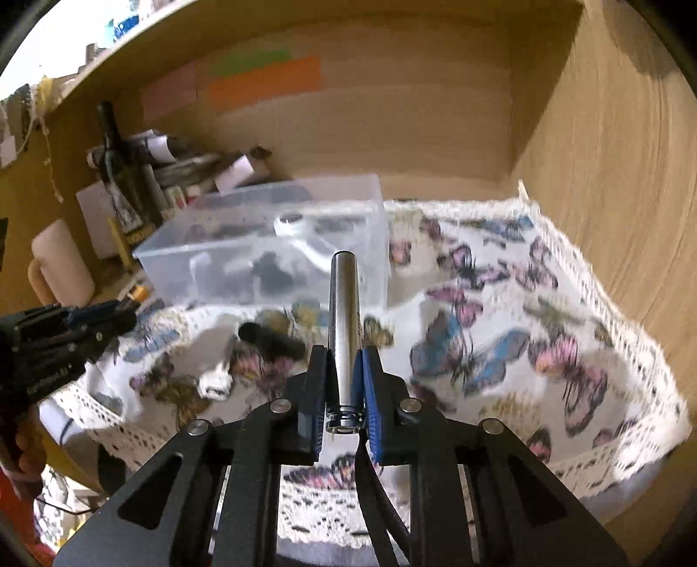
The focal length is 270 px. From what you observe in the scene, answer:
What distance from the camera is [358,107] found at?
35.9cm

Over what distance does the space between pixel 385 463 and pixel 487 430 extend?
0.103 feet

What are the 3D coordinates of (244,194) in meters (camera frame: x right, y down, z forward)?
(-0.133, -0.129, 0.337)

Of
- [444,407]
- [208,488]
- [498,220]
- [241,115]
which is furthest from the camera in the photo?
[241,115]

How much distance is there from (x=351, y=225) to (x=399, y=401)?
12.13 inches

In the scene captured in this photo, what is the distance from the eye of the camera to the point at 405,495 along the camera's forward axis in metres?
0.106

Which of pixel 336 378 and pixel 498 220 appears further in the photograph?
pixel 498 220

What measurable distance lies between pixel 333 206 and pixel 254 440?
36.2 centimetres

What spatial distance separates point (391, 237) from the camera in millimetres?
333

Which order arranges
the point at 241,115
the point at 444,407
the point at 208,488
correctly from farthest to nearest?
the point at 241,115 → the point at 444,407 → the point at 208,488

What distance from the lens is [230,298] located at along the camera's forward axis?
24.9cm

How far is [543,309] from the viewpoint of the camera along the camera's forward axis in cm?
19.5

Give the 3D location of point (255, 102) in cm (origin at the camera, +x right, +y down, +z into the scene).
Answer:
(-14.7, -31.8, 36.2)

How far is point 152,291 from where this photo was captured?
0.292m

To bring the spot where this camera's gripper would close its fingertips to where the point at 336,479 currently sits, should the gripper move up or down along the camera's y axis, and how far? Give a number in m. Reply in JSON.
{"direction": "down", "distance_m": 0.072}

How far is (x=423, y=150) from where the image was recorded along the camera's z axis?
0.390 m

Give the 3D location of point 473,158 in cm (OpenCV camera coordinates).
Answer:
(22.6, -22.3, 38.0)

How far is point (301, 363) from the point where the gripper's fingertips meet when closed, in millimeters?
78

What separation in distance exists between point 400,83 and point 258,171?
0.269m

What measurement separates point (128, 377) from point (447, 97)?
1.821 ft

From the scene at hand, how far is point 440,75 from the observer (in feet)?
0.988

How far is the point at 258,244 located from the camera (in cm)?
20.6

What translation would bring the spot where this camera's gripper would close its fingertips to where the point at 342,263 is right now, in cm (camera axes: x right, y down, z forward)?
(0.0, -5.1, 2.3)

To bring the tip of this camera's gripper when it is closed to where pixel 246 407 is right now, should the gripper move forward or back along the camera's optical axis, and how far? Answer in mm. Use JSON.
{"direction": "forward", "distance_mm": 39}

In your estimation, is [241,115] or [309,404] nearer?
[309,404]

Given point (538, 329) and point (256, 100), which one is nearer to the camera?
point (538, 329)

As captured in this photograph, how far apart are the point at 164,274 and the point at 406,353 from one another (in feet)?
0.800
